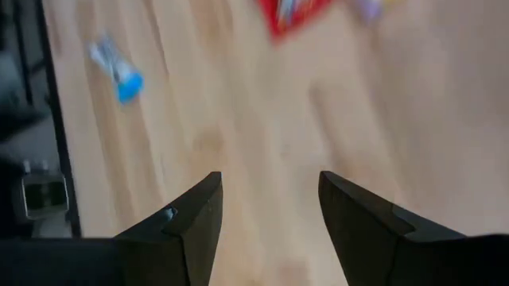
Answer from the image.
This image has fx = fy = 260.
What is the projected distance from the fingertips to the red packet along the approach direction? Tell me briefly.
Along the tool axis, the red packet sits beyond the tool tip by 15.3cm.
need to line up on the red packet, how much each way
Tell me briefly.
To face the red packet head-on, the hand should translate 1.3cm right and 7.2cm up.
